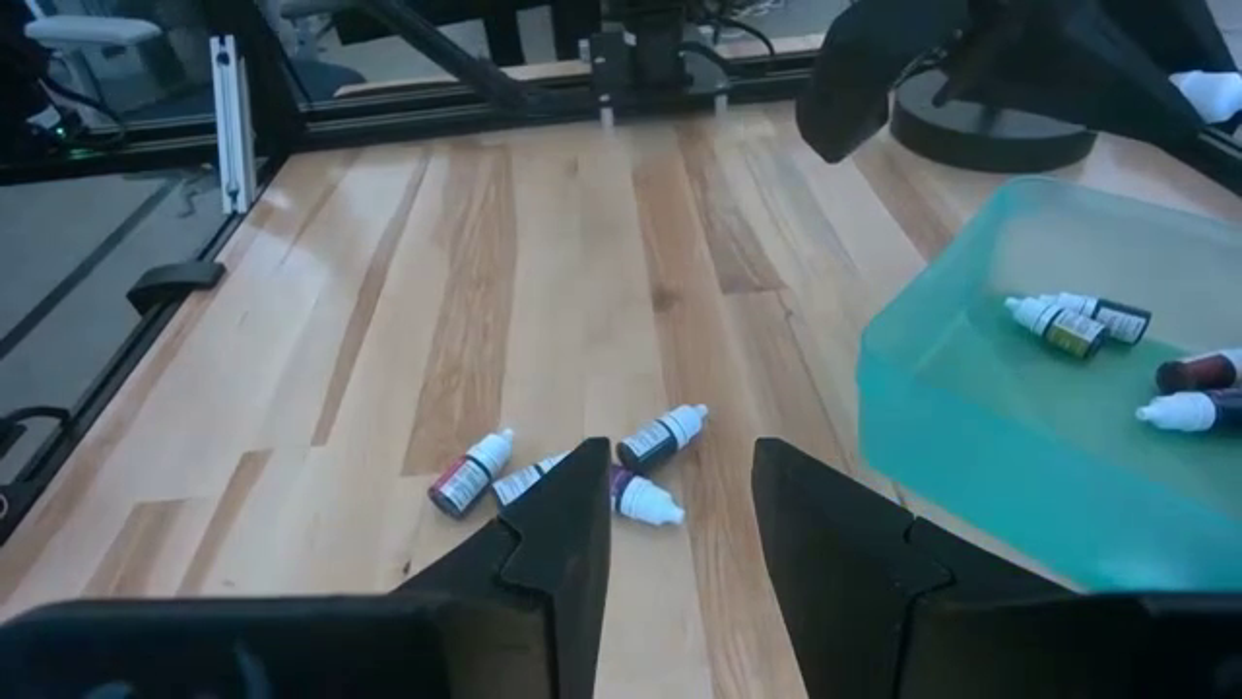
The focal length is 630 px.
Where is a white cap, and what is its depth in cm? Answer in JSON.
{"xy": [649, 505], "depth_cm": 26.6}
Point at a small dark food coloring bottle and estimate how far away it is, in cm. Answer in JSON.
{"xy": [1068, 329], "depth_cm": 31.6}
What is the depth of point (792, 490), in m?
0.086
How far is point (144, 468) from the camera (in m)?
0.321
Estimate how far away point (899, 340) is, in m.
0.286
